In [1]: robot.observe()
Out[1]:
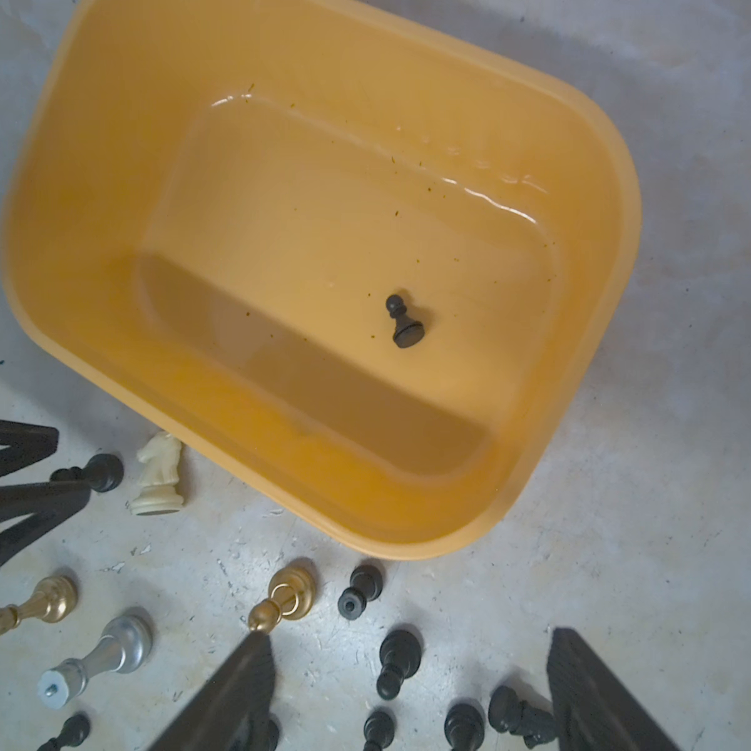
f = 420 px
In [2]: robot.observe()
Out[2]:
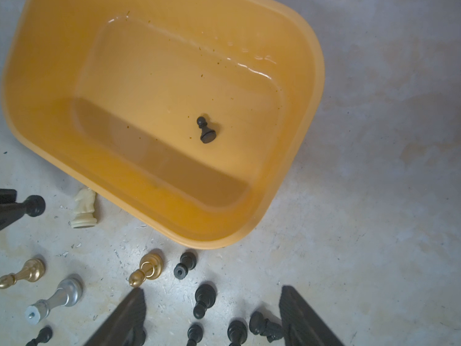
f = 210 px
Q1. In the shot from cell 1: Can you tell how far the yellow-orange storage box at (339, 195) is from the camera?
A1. ~8.6 in

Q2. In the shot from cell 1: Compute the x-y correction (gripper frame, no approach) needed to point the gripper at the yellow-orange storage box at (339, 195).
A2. 1.6 in left / 3.0 in up

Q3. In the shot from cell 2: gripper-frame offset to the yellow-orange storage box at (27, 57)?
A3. 6.5 in left / 3.6 in up / 5.5 in forward

